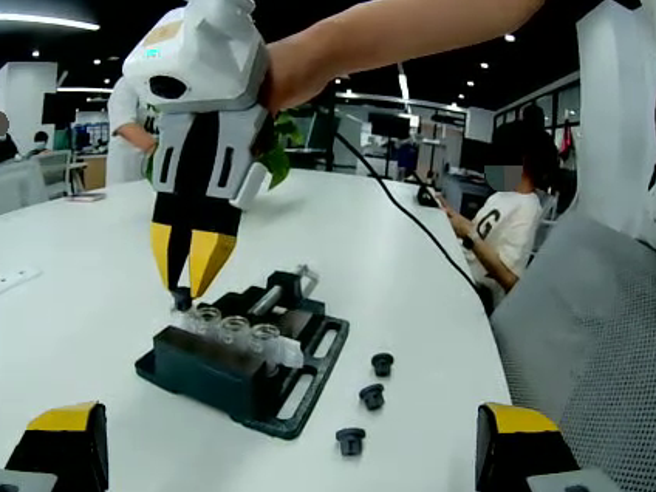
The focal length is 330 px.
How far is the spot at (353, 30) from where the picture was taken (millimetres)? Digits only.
221

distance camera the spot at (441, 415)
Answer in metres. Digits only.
0.22

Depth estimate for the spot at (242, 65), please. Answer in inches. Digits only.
7

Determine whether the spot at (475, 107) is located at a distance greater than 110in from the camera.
Yes.

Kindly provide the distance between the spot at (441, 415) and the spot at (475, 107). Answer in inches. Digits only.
282

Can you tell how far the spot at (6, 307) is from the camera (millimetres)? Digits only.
250

